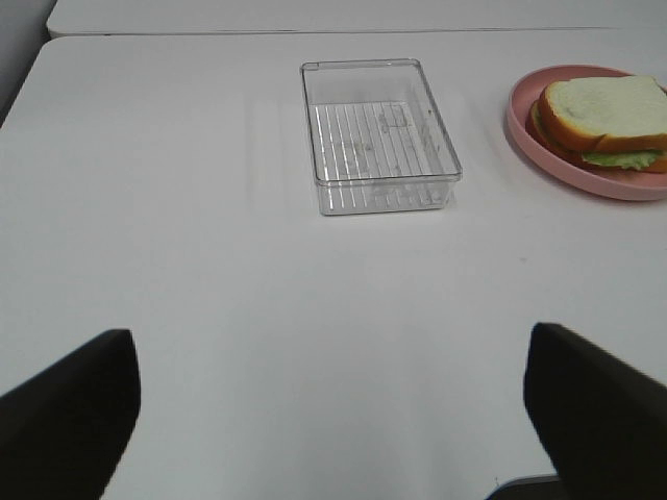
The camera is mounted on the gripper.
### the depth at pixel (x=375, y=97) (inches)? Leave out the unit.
23.6

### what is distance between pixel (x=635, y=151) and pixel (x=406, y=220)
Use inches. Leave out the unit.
9.6

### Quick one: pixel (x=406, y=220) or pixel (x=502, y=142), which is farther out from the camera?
pixel (x=502, y=142)

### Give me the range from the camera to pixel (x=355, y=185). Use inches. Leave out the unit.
17.6

